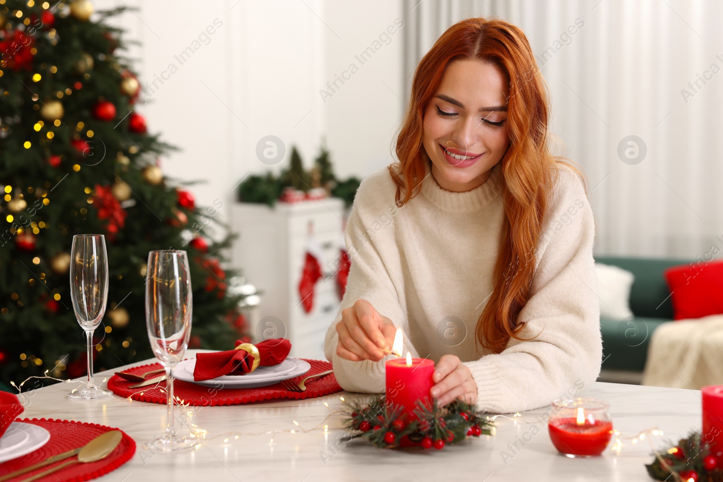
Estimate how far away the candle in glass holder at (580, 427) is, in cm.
88.8
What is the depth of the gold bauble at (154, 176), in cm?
277.7
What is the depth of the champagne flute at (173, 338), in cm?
92.0
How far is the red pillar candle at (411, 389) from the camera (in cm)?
93.8
